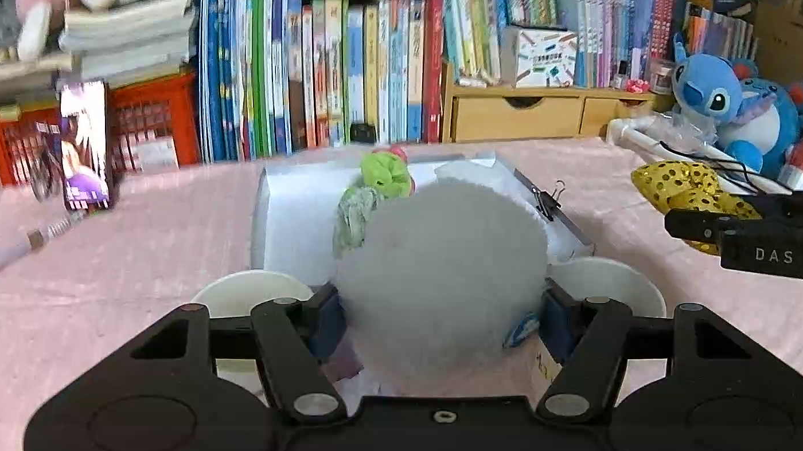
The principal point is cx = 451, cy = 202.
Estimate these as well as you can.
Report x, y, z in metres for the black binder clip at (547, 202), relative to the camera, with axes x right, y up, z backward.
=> (0.109, -0.027, -0.445)
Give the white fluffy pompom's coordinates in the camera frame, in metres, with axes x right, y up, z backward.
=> (0.001, -0.027, -0.121)
